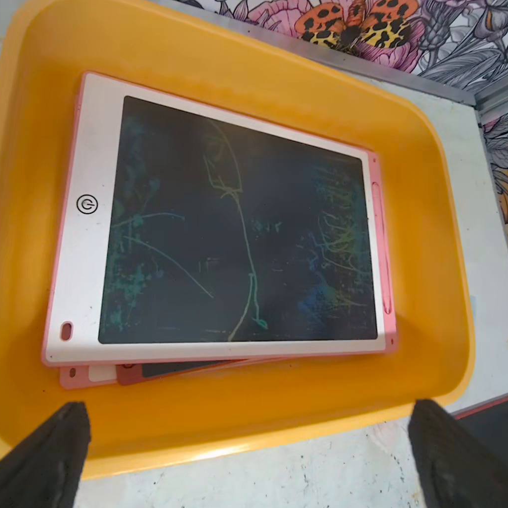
the white-framed tablet depth (from camera): 257 millimeters
the white-framed tablet width (real): 188 millimeters
the white-framed tablet max extent: 280 millimeters
